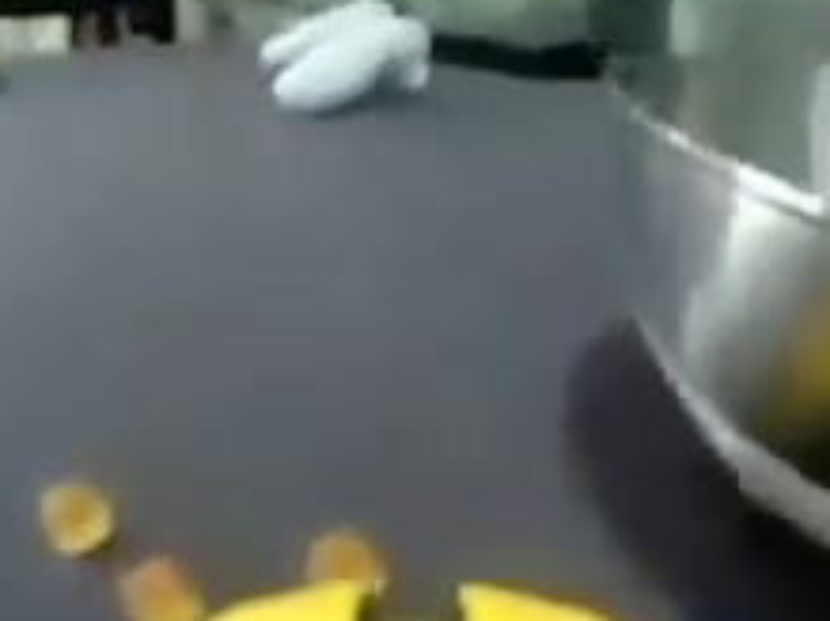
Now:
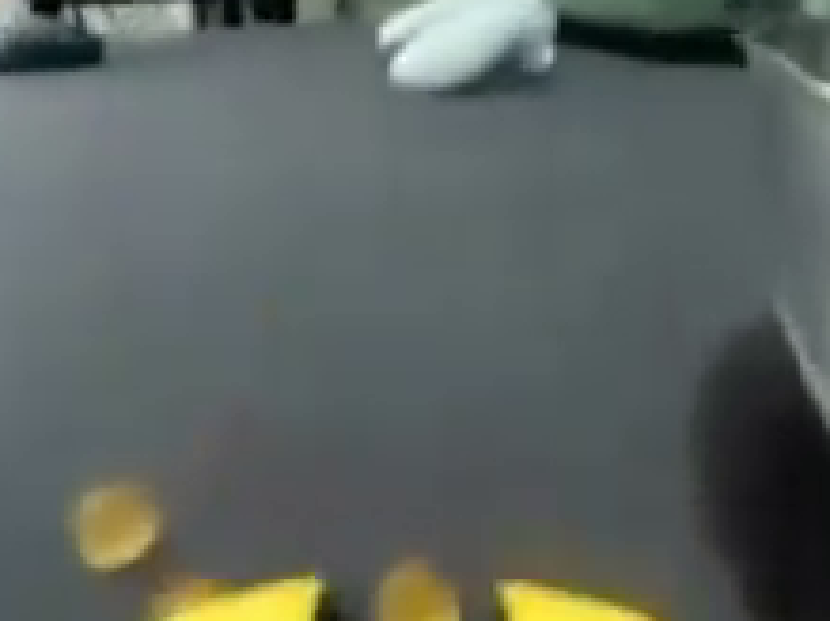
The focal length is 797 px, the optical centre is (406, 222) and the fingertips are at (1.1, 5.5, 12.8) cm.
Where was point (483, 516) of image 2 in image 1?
[389, 498]
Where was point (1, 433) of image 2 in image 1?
out of view
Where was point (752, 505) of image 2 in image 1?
[628, 481]
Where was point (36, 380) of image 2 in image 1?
out of view
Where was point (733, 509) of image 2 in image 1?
[610, 486]
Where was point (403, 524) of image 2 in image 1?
[320, 507]
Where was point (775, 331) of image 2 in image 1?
[638, 336]
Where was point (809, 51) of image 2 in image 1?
[657, 91]
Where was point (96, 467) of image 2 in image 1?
[46, 472]
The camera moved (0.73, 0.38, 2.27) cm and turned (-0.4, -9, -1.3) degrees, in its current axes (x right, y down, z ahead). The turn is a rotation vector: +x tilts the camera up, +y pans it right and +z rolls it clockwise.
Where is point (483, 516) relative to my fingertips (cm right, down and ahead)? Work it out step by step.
Match in image 1: (389, 498)
Lens distortion: too large to triangulate
Depth ≈ 14.9 cm
Right of the camera ≈ 1.5 cm
Down from the camera ≈ 5.8 cm
From the fingertips = (right, down, depth) − fingertips = (1.5, 5.8, 14.9) − (1.1, 5.5, 12.8) = (0.4, 0.3, 2.1) cm
Between the fingers? no
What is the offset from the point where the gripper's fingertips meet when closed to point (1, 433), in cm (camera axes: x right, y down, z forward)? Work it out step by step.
Match in image 1: out of view, so can't triangulate
Depth ≈ 16.4 cm
Right of the camera ≈ -9.4 cm
Down from the camera ≈ 4.9 cm
From the fingertips = (right, down, depth) − fingertips = (-9.4, 4.9, 16.4) − (1.1, 5.5, 12.8) = (-10.5, -0.6, 3.6) cm
Between the fingers? no
